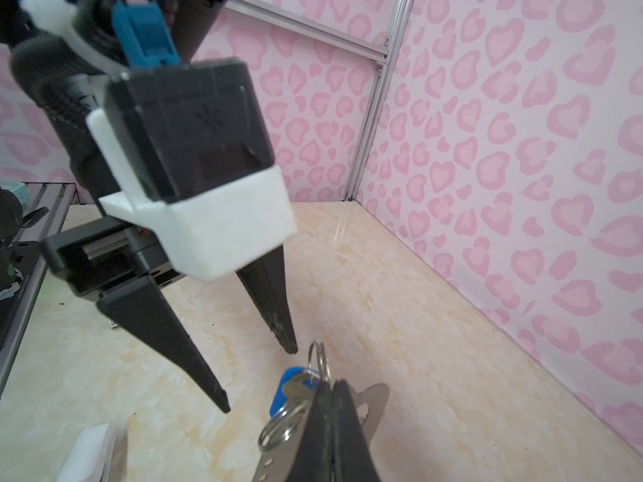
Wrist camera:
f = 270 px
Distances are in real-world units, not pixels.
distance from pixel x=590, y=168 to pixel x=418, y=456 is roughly 0.489 m
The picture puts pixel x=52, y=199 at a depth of 0.553 m.
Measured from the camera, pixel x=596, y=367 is 0.430 m away.
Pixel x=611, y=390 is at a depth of 0.416 m.
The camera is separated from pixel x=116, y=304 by 0.111 m.
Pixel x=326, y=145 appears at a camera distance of 0.833 m.
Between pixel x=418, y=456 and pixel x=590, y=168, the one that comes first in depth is pixel x=418, y=456.
